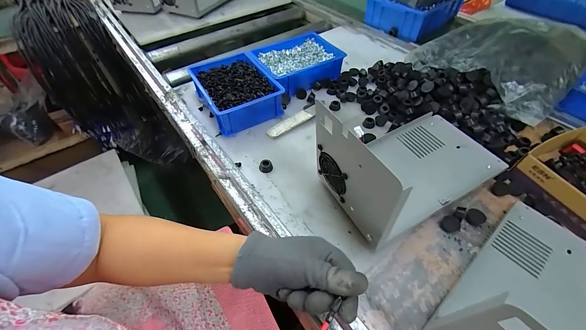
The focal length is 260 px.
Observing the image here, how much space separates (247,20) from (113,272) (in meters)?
0.89

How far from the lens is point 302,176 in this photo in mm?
459

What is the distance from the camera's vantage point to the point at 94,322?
0.18 meters

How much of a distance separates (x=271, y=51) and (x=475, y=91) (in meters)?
0.47

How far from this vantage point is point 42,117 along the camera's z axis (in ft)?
3.56

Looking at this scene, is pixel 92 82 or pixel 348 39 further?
pixel 92 82

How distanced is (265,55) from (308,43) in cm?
12.7

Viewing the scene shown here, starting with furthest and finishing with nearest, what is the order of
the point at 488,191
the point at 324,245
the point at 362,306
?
the point at 488,191 → the point at 362,306 → the point at 324,245

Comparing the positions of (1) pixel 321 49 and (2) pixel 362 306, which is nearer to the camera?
(2) pixel 362 306

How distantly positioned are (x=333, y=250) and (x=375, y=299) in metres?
0.11

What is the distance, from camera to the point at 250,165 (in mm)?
482

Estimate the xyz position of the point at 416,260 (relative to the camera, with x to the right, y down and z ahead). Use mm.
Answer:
(172, 133, 363)

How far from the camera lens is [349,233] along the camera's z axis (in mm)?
390

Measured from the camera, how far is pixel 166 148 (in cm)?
135.3

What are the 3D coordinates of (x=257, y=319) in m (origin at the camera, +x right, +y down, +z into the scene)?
(-0.059, 0.256, 0.429)

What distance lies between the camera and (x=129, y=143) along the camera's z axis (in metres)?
1.27

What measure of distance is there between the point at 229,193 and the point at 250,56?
0.36m

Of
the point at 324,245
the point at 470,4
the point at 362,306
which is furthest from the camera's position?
the point at 470,4

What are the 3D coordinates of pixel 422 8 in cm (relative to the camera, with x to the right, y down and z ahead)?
(36.9, -44.4, 73.7)

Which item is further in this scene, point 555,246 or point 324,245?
point 555,246

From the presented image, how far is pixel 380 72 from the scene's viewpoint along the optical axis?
63.0 cm

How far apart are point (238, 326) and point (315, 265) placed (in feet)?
0.80

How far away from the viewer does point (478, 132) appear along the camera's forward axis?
1.545ft
